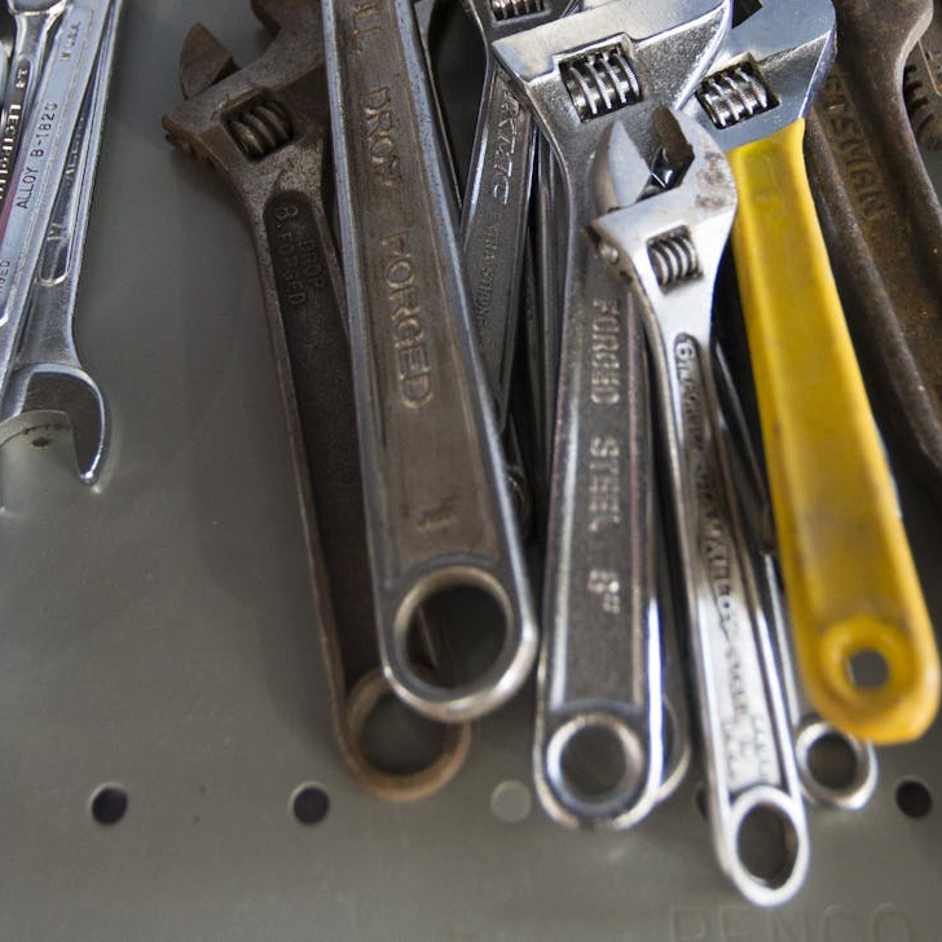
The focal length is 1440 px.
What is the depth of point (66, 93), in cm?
37.1
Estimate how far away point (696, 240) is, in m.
0.301
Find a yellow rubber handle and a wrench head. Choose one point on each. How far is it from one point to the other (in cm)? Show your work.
Yellow rubber handle: pixel (828, 463), depth ≈ 27.8 cm
Wrench head: pixel (624, 38), depth ≈ 33.4 cm
Gap in the image plane ≈ 10.1 cm
Depth gap = 33.4 - 27.8 = 5.6 cm
Straight-line distance = √(gap in the image plane² + depth gap²) = √(10.1² + 5.6²) = 11.5 cm
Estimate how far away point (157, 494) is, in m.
0.333
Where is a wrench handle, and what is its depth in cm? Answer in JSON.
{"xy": [413, 326], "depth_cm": 30.8}
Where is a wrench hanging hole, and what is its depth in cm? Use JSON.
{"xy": [460, 633], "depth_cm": 30.4}
